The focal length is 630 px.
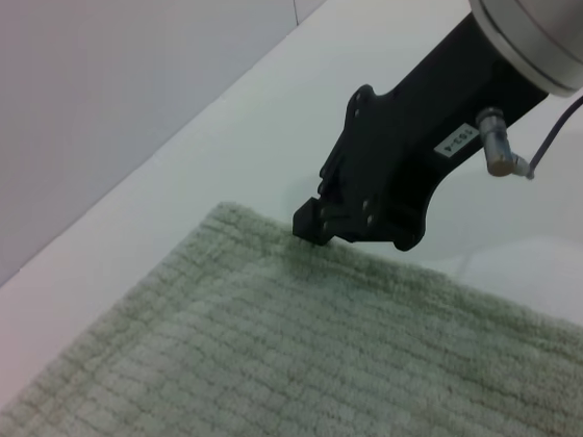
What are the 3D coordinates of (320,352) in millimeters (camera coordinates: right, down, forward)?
(13, 63, 297)

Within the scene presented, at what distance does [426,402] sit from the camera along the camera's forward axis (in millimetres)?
270

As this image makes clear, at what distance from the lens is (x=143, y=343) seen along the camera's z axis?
315mm

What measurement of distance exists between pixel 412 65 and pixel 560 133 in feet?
0.43

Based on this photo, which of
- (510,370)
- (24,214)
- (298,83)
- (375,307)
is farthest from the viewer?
(298,83)

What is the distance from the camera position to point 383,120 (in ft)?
0.89

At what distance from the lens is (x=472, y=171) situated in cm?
38.5

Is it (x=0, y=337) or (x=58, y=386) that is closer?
(x=58, y=386)

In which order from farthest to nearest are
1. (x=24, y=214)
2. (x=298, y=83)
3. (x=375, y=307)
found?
(x=298, y=83)
(x=24, y=214)
(x=375, y=307)

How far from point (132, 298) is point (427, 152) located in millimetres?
173

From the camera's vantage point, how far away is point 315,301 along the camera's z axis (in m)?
0.32

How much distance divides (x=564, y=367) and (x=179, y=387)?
0.17m

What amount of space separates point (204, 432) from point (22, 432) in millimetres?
85

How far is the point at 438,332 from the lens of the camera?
0.964 ft

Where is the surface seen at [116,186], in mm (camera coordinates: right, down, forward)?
(-120, -22, 434)

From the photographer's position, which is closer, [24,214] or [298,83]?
[24,214]

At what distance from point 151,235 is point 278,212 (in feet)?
0.26

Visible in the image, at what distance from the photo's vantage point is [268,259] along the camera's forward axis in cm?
34.4

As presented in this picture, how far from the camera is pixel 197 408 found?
0.936 feet

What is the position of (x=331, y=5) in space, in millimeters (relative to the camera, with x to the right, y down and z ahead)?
(37, -195, 586)

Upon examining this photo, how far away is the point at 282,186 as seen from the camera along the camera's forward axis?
403 millimetres

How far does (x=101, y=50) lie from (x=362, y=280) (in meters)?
0.21

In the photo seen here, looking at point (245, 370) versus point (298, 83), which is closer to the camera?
point (245, 370)
